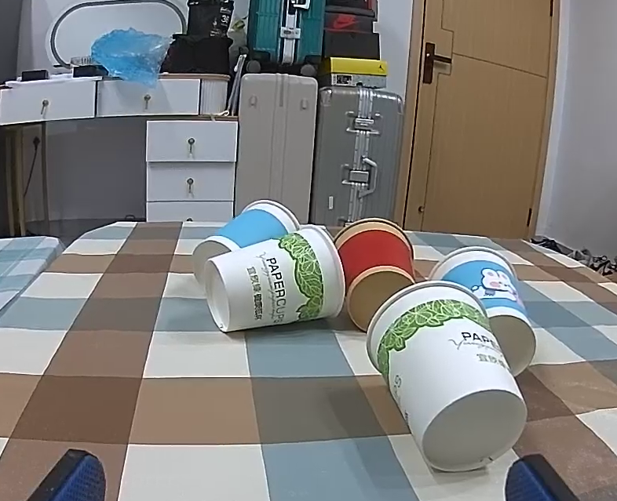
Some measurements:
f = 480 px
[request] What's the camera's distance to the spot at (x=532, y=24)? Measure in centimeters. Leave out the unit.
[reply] 281.2
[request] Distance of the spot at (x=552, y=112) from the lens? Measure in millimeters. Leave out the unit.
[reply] 2981
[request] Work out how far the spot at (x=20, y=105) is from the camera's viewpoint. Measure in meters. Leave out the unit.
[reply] 1.609
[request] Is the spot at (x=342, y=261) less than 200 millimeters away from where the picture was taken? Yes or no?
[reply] No
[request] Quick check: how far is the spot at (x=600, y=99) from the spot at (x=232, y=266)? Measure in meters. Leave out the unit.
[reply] 3.144
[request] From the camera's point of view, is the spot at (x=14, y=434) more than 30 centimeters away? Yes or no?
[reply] No
